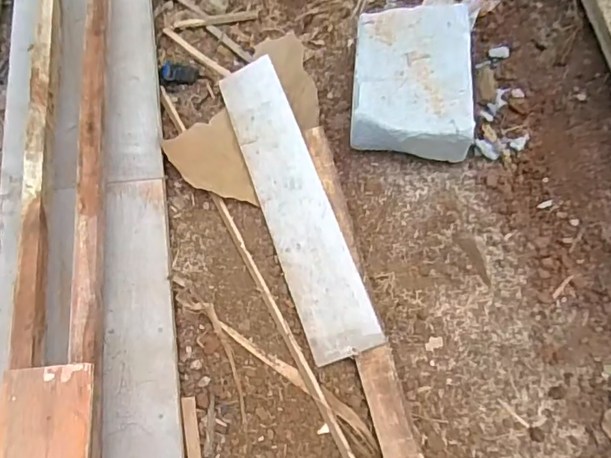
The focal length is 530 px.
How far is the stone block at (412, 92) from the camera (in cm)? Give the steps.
Endpoints: (421, 4), (421, 158)
Real size ~ 28.0 cm
Size in pixels = 158 - 4 = 154 px
Distance = focal length * real size / size in pixels = 530 * 28.0 / 154 = 96.4 cm
